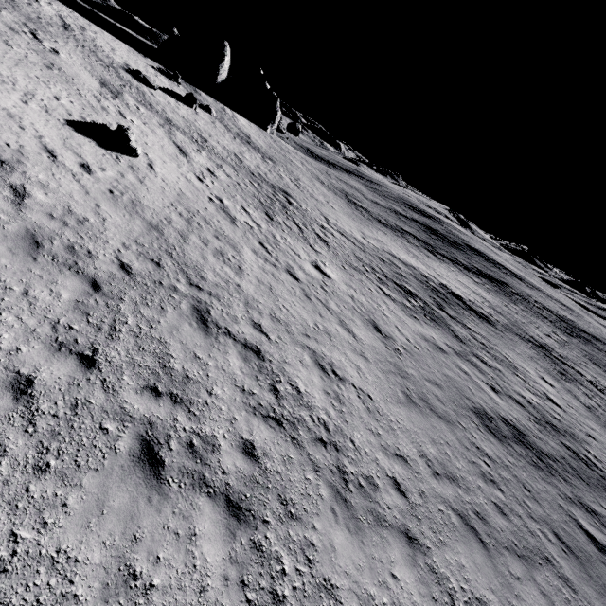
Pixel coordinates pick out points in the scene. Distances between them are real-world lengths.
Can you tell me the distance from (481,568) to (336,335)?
7.67 metres

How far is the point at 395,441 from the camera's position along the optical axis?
9.16m

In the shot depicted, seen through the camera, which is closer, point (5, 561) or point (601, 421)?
point (5, 561)

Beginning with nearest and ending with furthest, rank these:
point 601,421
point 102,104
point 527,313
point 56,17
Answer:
point 102,104 < point 601,421 < point 56,17 < point 527,313

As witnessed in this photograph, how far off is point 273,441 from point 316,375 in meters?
3.04

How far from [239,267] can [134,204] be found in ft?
14.1

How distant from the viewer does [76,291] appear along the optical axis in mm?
6855

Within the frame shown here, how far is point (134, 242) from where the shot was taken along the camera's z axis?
9.40m

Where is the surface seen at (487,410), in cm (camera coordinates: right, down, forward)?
(848, 495, 1395)

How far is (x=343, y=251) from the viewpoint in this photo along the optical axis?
23000 millimetres

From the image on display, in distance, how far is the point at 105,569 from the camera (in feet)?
13.0

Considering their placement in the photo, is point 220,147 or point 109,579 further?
point 220,147

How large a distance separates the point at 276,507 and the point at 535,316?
1723 inches

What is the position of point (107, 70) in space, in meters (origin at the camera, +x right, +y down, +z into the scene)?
(-14.02, -16.66, 21.72)

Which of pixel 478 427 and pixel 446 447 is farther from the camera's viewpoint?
pixel 478 427

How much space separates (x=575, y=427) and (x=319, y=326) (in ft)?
55.4

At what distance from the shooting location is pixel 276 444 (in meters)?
6.85

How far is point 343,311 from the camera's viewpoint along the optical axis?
14.5 meters

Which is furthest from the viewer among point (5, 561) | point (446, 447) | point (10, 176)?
point (446, 447)

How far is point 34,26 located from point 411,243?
4006 cm

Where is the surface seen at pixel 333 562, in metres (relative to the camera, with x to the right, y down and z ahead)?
(0.57, 4.80, 5.59)

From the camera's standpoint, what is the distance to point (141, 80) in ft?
85.5

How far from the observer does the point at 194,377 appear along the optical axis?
22.9 ft
